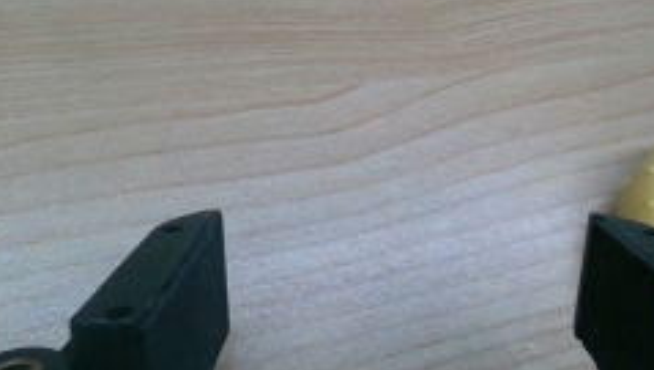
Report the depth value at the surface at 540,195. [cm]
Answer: 14.0 cm.
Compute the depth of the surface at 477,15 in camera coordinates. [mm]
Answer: I'd say 172 mm.
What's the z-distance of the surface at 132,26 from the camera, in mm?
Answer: 154 mm.
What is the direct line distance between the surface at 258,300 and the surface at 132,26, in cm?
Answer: Estimated: 8.0 cm.
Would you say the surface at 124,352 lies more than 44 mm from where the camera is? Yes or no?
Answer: Yes.
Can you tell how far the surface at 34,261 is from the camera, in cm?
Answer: Roughly 11.8 cm.
